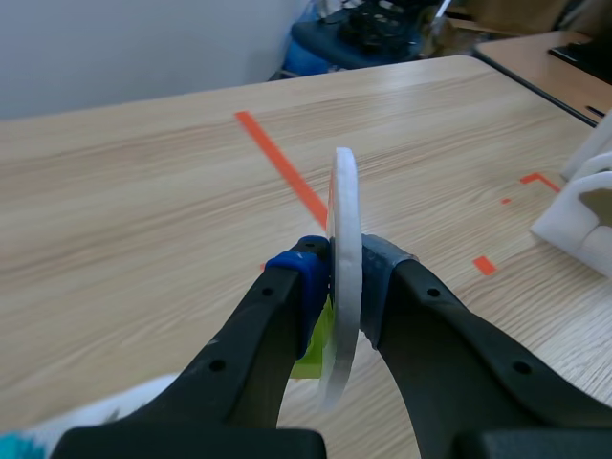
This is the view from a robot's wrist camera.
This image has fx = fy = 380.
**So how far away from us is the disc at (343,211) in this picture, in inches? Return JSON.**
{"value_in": 5.0}

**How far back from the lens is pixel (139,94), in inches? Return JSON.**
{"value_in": 49.4}

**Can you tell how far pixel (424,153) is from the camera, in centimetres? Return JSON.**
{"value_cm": 49.6}

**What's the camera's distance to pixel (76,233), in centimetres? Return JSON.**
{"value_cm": 33.2}

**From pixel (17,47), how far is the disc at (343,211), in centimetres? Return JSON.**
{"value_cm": 123.0}

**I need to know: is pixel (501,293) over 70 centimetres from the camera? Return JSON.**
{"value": false}

